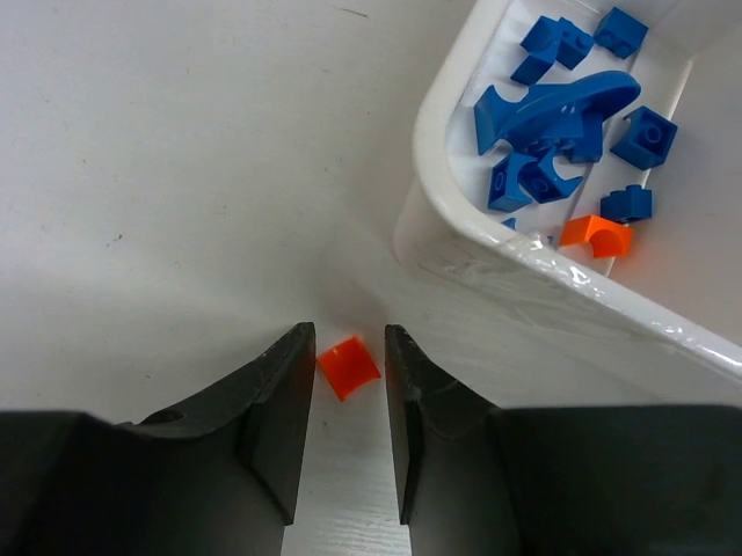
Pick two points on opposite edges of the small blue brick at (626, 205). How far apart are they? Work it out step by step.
Real size ~ 1.2 cm
Opposite edges: (626, 187), (626, 222)
Size in the image = 222 - 187 = 35 px
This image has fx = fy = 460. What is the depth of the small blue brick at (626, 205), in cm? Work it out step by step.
Depth = focal length * real size / size in the image = 460 * 1.2 / 35 = 15.8 cm
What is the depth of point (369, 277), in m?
0.157
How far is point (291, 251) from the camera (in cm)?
15.4
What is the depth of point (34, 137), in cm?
14.5
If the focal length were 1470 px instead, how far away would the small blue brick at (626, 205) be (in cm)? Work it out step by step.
Depth = focal length * real size / size in the image = 1470 * 1.2 / 35 = 50.4 cm
